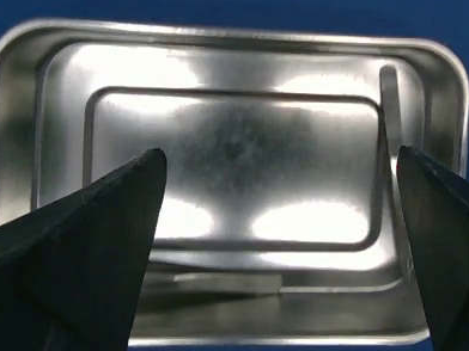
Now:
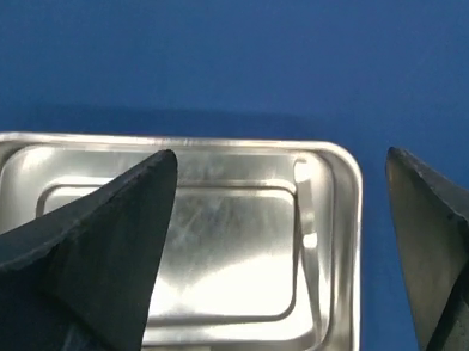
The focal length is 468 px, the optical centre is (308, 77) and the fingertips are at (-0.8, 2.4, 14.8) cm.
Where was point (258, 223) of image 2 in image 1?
[336, 138]
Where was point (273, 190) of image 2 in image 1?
[354, 100]
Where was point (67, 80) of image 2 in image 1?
out of view
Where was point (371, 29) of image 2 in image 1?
out of view
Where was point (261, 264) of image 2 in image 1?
[340, 185]
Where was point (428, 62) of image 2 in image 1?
out of view
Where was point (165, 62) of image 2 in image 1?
out of view
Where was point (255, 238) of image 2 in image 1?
[333, 155]
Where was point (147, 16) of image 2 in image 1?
out of view
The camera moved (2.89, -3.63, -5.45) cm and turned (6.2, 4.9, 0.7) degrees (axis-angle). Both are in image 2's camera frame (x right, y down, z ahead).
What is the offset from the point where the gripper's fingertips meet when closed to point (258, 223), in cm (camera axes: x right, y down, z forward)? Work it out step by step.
In image 1: (336, 138)
Lens distortion: small
Without the rotation = (336, 138) rotated by (-6.2, -4.9, -0.7) degrees = (297, 190)
Disparity in x = 297 − 258 = 39 px
Pixels from centre = 297 − 308 = -11 px
Depth = (focal length × move right − pixels from centre × move ahead) ÷ disparity = (468 × 2.89 − (-11) × (-5.45)) ÷ 39 = (1352.52 − 59.95) ÷ 39 = 1292.57 ÷ 39 = 33.1 cm
Right of the camera = (x − centre x) × depth ÷ focal length = (258 − 308) × 33.1 ÷ 468 = -3.5 cm
Down from the camera = (y − centre y) × depth ÷ focal length = (223 − 77) × 33.1 ÷ 468 = 10.3 cm
From the fingertips = (right, down, depth) − fingertips = (-3.5, 10.3, 33.1) − (-0.8, 2.4, 14.8) = (-2.7, 7.9, 18.3) cm
If I closed now, would that point be between the fingertips? no
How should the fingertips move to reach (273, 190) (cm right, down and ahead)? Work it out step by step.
In image 1: (354, 100)
Lens distortion: small
Without the rotation = (354, 100) rotated by (-6.2, -4.9, -0.7) degrees = (315, 151)
Disparity in x = 315 − 273 = 42 px
Pixels from centre = 315 − 308 = 7 px
Depth = (focal length × move right − pixels from centre × move ahead) ÷ disparity = (468 × 2.89 − 7 × (-5.45)) ÷ 42 = (1352.52 − (-38.15)) ÷ 42 = 1390.67 ÷ 42 = 33.1 cm
Right of the camera = (x − centre x) × depth ÷ focal length = (273 − 308) × 33.1 ÷ 468 = -2.5 cm
Down from the camera = (y − centre y) × depth ÷ focal length = (190 − 77) × 33.1 ÷ 468 = 8.0 cm
From the fingertips = (right, down, depth) − fingertips = (-2.5, 8.0, 33.1) − (-0.8, 2.4, 14.8) = (-1.7, 5.6, 18.3) cm
If I closed now, would that point be between the fingertips? no
